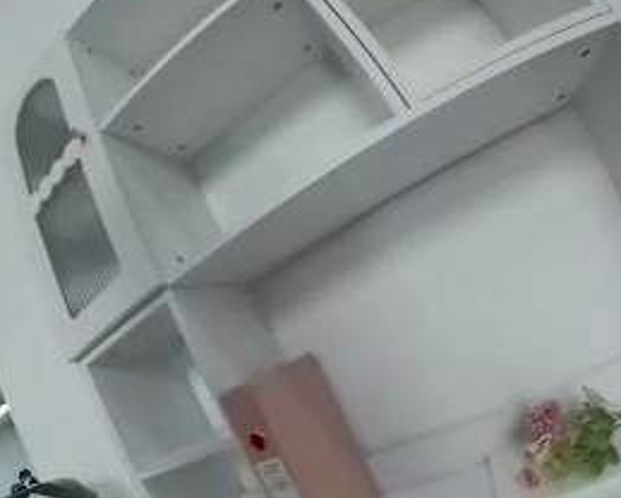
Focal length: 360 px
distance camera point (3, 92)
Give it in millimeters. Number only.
1202
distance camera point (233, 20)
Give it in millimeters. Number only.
552
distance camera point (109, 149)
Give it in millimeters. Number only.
582
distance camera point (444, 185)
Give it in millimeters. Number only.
639
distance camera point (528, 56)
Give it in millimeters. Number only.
379
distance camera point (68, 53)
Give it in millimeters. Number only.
641
